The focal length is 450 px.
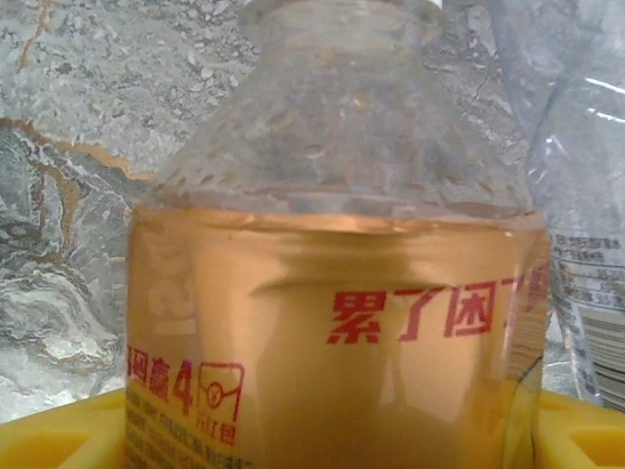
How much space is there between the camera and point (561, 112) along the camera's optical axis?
0.104m

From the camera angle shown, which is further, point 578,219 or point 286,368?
point 578,219

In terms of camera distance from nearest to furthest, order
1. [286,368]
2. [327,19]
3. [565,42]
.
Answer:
[286,368] → [327,19] → [565,42]

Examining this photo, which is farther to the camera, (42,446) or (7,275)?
(7,275)

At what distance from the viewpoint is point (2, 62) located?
4.08 inches

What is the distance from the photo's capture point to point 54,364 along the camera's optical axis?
0.117 m

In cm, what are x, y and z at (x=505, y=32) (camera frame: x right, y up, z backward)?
(4.4, 4.6, -10.1)

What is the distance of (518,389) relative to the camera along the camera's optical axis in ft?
0.202

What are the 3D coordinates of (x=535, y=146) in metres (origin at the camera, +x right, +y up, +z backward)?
(0.053, 0.021, -0.105)

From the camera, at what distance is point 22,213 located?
110 mm

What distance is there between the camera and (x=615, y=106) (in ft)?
0.340

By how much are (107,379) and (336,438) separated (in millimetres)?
86

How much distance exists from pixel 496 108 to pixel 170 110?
0.076 m

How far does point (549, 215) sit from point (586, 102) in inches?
1.08

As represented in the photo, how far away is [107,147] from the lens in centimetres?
10.7

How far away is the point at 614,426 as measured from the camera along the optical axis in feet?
0.223

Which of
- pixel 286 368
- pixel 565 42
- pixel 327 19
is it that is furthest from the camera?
pixel 565 42

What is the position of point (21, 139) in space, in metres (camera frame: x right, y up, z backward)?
(-0.069, 0.023, -0.107)

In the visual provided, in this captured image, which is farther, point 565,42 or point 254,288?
point 565,42

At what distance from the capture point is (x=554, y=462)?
0.062m

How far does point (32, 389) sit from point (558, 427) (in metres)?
0.123

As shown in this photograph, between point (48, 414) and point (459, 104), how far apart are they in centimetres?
10.4
